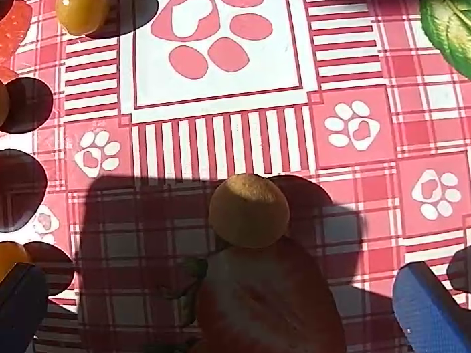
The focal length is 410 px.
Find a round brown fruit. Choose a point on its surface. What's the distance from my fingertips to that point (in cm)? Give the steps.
Where the fingertips would meet: at (222, 262), depth ≈ 12.9 cm
Round brown fruit: at (249, 206), depth ≈ 13.0 cm
Ahead = object depth - fingertip depth = 13.0 - 12.9 = 0.1 cm
Right of the fingertips ≈ 0.9 cm
Down from the fingertips ≈ -1.8 cm
Total distance = √(ahead² + right² + down²) = √(0.1² + 0.9² + (-1.8)²) = 2.0 cm
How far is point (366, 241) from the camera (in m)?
0.14
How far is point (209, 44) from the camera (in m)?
0.16
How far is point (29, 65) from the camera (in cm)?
17.1
